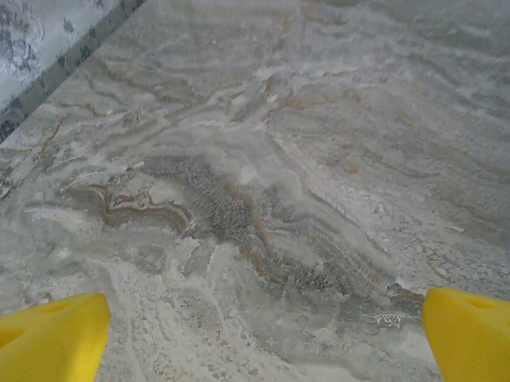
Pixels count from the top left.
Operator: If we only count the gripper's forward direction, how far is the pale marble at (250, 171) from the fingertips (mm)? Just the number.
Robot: 119
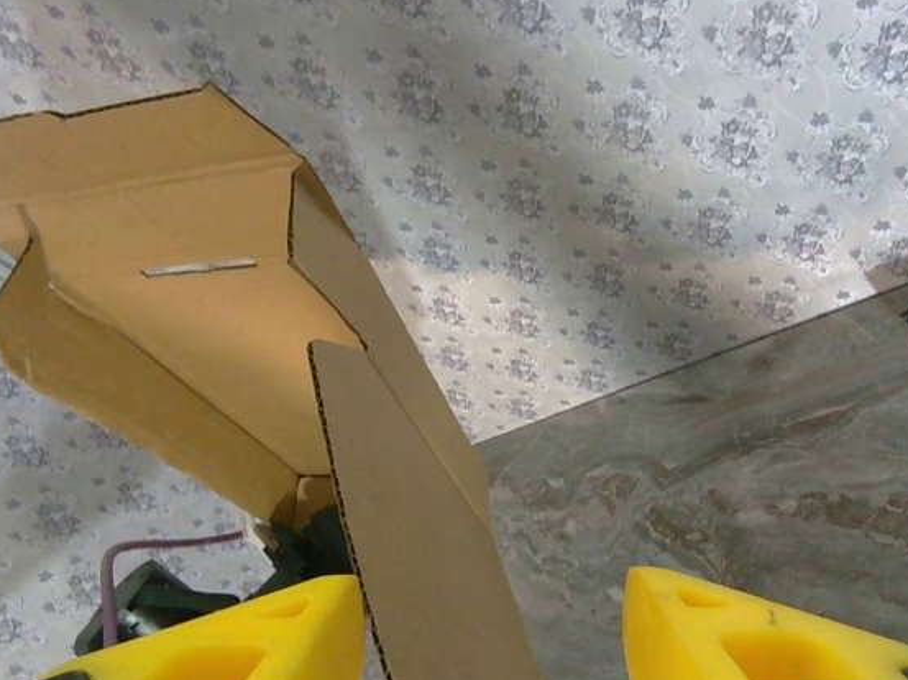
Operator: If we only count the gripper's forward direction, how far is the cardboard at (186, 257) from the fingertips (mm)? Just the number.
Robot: 209
